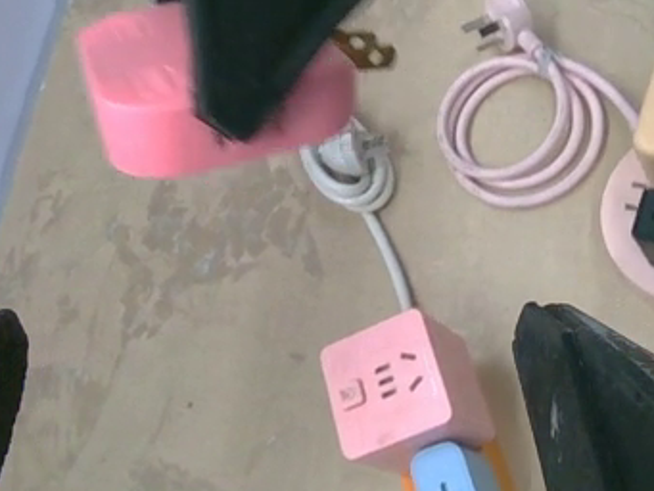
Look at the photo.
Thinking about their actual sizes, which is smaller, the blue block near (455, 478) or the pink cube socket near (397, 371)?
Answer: The blue block.
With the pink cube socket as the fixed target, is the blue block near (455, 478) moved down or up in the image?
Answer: Up.
